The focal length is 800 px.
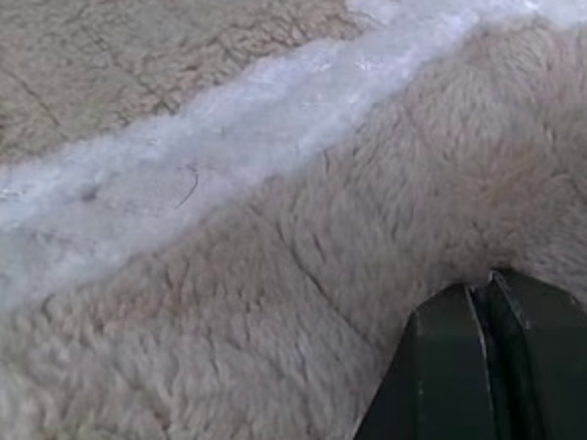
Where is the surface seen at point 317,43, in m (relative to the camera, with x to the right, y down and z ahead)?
(0.004, -0.024, 0.111)

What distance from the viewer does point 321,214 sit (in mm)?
93

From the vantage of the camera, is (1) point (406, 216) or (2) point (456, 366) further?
(1) point (406, 216)

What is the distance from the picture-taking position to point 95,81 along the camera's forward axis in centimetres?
11.0

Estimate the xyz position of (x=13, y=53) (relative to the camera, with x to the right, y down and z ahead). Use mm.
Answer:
(-37, -22, 113)

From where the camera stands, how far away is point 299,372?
85mm

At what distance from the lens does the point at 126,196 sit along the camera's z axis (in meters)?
0.093

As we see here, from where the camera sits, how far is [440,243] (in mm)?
93

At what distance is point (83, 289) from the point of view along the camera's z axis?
0.081 metres

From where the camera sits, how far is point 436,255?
9.3 centimetres

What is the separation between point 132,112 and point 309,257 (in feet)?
0.109

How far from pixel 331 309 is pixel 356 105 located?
0.086ft

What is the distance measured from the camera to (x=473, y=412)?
64mm

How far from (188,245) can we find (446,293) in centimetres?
2.9

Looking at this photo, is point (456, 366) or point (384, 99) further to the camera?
point (384, 99)

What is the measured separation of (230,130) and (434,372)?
4.5 cm

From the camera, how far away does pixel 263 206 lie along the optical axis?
92 mm

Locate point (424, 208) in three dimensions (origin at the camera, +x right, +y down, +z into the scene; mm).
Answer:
(16, -1, 95)

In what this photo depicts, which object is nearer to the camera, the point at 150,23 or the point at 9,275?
the point at 9,275

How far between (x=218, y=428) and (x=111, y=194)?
31 millimetres

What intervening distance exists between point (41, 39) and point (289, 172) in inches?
1.70
